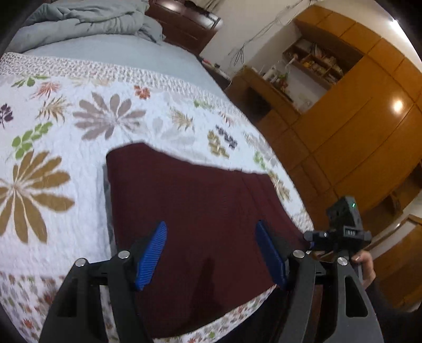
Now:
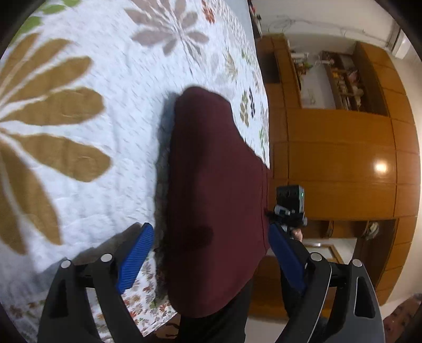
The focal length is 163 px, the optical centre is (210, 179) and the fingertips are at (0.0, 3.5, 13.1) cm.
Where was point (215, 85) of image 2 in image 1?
[161, 140]
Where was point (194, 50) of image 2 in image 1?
[132, 126]
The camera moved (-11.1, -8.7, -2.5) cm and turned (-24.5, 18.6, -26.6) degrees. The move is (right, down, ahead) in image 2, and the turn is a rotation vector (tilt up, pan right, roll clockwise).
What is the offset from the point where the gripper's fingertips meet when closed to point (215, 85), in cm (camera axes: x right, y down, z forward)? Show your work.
In image 1: (161, 140)
Lens distortion: too large to triangulate
Estimated depth ~ 22.6 cm
Right of the camera ~ 0.9 cm
Down from the camera ~ -14.9 cm
From the fingertips = (right, down, depth) - fingertips = (0.9, -14.9, 22.6) - (0.0, 3.5, 13.1) = (0.9, -18.4, 9.5) cm
Between the fingers? no
